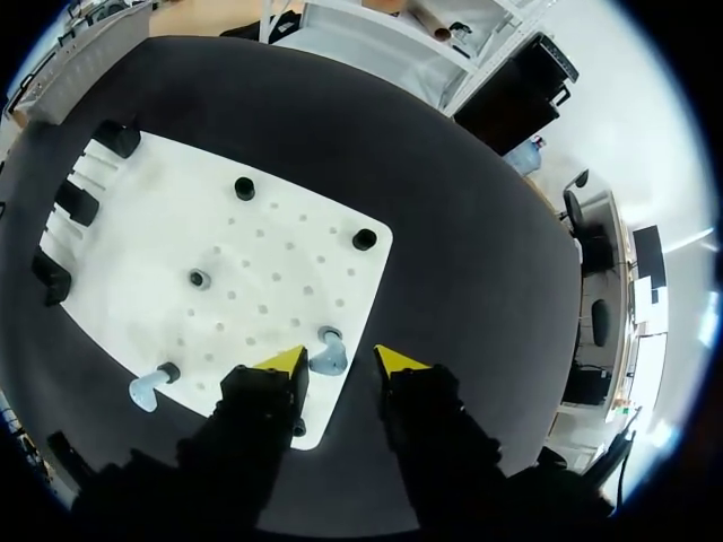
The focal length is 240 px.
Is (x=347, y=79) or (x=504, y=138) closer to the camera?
(x=347, y=79)

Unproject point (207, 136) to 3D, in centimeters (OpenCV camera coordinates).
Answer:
(-10.8, -9.8, 14.1)

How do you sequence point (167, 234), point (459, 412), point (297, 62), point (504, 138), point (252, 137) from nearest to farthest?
point (459, 412), point (167, 234), point (252, 137), point (297, 62), point (504, 138)

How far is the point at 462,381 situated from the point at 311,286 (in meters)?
0.144

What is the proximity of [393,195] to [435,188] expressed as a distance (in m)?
0.045

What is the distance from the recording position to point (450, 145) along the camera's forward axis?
210 millimetres

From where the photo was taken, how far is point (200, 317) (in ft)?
0.385

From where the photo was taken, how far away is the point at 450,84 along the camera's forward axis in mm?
1143

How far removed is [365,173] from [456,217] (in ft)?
0.289

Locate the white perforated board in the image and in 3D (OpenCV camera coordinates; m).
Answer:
[159, 216], at (-0.123, -0.031, 0.118)

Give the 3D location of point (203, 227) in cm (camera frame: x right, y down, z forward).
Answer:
(-8.8, -2.2, 12.7)

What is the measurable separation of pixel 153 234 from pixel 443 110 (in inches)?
54.09

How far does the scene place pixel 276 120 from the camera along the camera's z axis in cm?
16.0

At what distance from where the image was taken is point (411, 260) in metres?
0.168

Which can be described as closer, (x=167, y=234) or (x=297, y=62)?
(x=167, y=234)

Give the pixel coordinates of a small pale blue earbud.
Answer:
[329,357]

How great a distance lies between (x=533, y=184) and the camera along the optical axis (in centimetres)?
150.1

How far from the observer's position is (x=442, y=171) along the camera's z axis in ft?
0.645

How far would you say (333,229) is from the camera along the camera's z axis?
0.491ft
